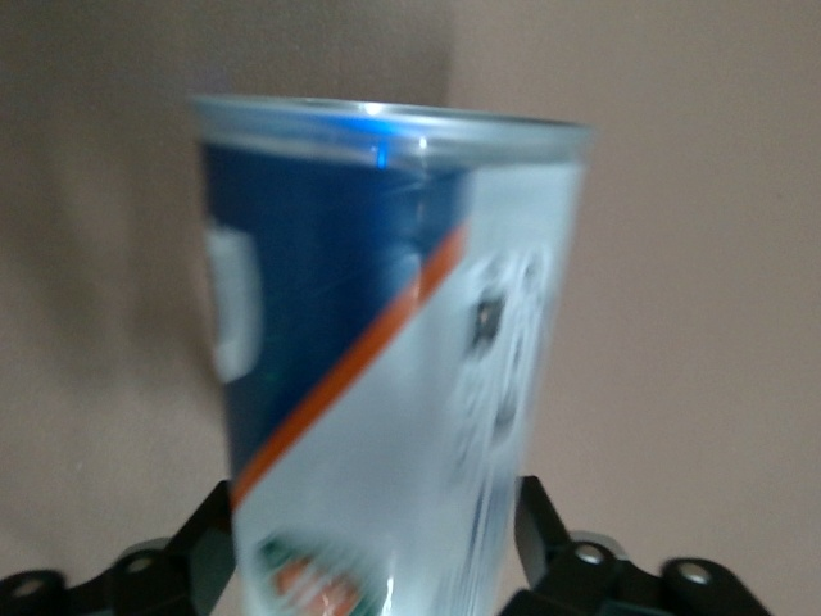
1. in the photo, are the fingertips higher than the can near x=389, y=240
No
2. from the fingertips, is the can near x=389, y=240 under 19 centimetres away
Yes
